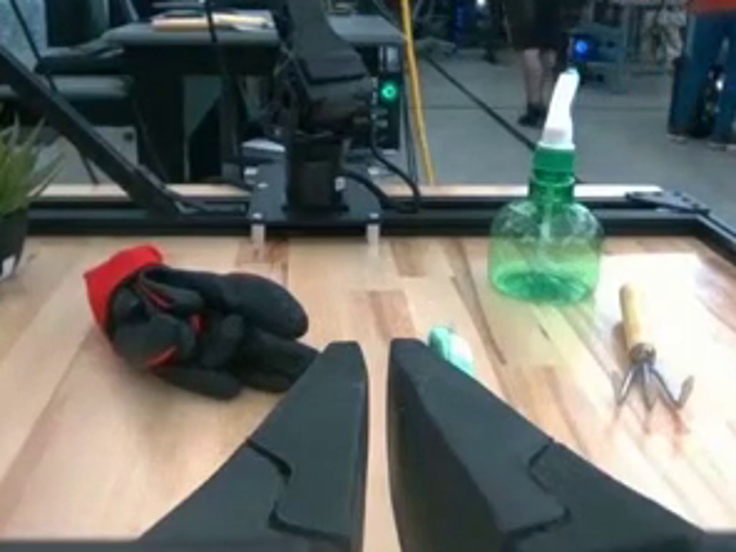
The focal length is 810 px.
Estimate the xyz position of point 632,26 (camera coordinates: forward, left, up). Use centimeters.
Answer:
(592.8, -191.1, 182.3)

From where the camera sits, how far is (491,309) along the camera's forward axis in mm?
618

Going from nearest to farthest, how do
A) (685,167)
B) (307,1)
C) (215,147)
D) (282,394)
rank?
(282,394) → (307,1) → (215,147) → (685,167)

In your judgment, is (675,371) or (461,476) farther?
(675,371)

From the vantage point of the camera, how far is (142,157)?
1239 mm

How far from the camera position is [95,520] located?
374 millimetres

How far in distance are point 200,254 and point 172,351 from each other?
0.802ft

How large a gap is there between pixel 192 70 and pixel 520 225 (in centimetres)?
73.4

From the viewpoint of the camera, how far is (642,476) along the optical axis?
42.7cm

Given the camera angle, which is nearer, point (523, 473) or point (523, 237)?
point (523, 473)

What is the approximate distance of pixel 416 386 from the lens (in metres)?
0.089

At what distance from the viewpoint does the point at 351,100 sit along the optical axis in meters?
0.725

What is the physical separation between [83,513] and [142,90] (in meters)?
0.949

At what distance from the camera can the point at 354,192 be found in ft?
2.612

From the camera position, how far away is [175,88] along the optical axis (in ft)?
3.971

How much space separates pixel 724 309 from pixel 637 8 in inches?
225.87

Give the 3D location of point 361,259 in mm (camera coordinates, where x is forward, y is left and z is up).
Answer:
(706, 7, 15)

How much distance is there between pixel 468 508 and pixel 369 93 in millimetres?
695

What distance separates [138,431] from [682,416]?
1.022 feet

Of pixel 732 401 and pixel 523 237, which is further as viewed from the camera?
pixel 523 237

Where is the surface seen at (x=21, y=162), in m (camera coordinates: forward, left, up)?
(0.612, 0.275, 0.089)

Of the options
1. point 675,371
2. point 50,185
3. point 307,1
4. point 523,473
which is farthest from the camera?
point 50,185

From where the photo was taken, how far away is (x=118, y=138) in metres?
1.268
